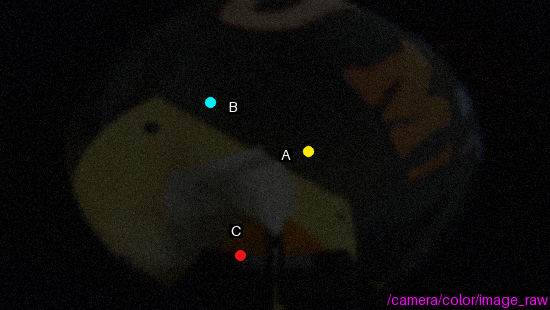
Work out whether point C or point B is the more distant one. I'd go with point B.
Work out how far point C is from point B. Roughly 0.441 m in a straight line.
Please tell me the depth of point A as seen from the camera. Estimated at 0.446 m.
